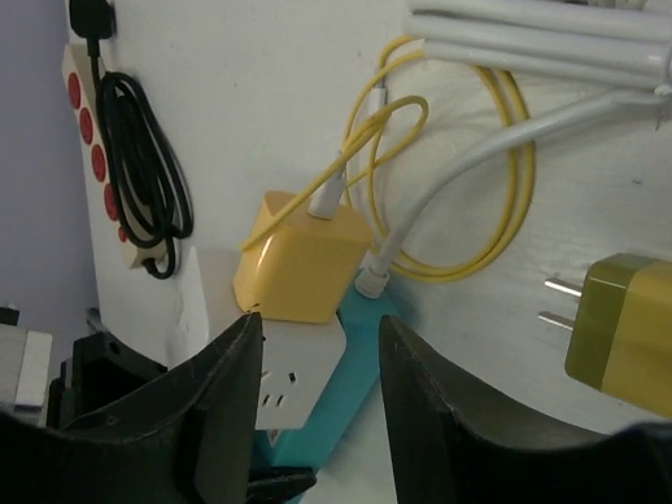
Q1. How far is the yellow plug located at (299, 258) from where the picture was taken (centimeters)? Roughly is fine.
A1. Approximately 18 cm.

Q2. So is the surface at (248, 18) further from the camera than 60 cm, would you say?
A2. No.

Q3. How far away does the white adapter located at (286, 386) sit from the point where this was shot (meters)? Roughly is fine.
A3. Its depth is about 0.21 m.

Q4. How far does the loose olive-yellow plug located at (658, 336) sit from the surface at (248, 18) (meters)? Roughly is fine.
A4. 0.28 m or so.

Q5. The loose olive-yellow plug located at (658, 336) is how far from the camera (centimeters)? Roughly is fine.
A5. Looks like 14 cm.

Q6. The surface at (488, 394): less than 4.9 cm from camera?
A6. No.

